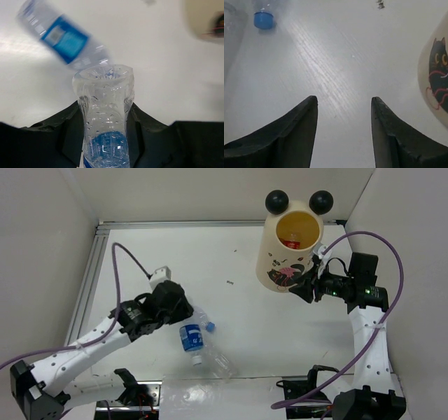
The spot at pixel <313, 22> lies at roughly 450mm from the camera.
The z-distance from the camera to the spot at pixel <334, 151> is 385mm.
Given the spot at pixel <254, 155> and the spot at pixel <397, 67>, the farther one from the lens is the spot at pixel <397, 67>.
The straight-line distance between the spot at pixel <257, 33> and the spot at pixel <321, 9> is 127mm.
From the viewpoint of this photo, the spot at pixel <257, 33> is 454mm away.
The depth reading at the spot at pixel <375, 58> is 421mm.
